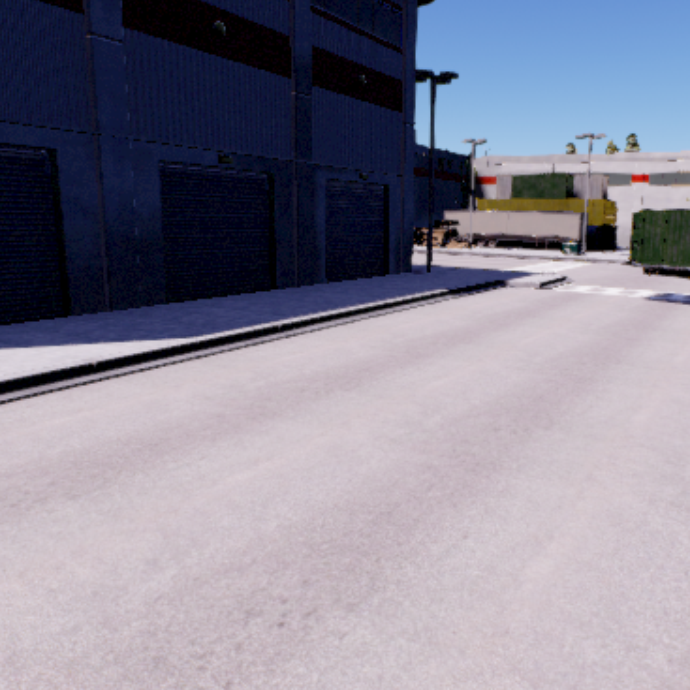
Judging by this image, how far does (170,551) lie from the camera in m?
5.97

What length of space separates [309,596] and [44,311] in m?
14.8

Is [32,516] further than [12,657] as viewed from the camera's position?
Yes

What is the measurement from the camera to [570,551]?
18.3 ft

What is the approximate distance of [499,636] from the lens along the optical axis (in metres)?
4.51

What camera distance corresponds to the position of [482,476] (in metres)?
7.29

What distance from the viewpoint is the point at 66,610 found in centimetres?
520

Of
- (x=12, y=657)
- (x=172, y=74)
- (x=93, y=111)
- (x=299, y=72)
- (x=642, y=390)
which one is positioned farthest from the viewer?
(x=299, y=72)

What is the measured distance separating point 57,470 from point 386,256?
77.5 feet

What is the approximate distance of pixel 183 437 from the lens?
8.95 m

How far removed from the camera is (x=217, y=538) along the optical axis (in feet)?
20.2

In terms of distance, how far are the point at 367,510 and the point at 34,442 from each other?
4985 millimetres

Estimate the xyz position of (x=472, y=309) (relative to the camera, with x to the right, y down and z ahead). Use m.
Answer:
(4.58, -1.27, 20.65)

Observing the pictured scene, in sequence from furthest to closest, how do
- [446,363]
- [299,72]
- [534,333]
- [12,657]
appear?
[299,72], [534,333], [446,363], [12,657]

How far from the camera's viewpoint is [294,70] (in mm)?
22954

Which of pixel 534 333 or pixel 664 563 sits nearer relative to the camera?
pixel 664 563

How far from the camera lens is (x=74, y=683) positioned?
4402 millimetres

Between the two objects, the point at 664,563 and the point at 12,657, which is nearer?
the point at 12,657

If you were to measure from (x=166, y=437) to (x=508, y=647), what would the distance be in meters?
5.94

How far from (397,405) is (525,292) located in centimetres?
1719

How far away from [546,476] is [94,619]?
493cm

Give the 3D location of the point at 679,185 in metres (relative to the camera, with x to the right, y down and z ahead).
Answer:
(38.41, -18.33, 63.59)

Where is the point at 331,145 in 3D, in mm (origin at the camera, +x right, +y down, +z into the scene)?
(-393, -8407, 25466)
